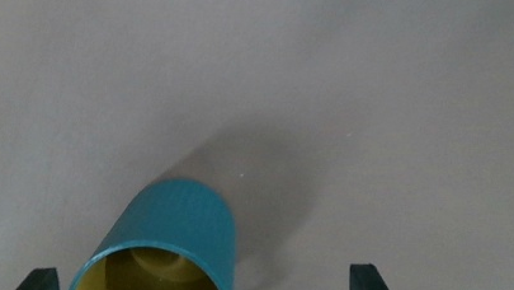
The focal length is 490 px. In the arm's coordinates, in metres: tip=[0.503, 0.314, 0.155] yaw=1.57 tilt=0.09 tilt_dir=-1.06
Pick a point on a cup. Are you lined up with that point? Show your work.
Cup: at (161, 289)
Spot straight below the gripper: (236, 154)
Error right in the picture ~ -0.045 m
Error up in the picture ~ -0.079 m
Picture right, in the arm's axes = (cos(yaw), sin(yaw)) = (cos(1.57), sin(1.57)) = (0.001, 1.000)
Picture up, in the arm's axes = (-sin(yaw), cos(yaw)) = (-1.000, 0.001)
Move = error right * picture right + error up * picture up = -0.045 * (0.001, 1.000) + (-0.079) * (-1.000, 0.001) = (0.079, -0.045) m
New position = tip + move = (0.503, 0.314) + (0.079, -0.045) = (0.582, 0.269) m
Length of the move = sqrt(0.079**2 + (-0.045)**2) = 0.091 m
Lined up (within 0.02 m)? 0.091 >= 0.02, so no
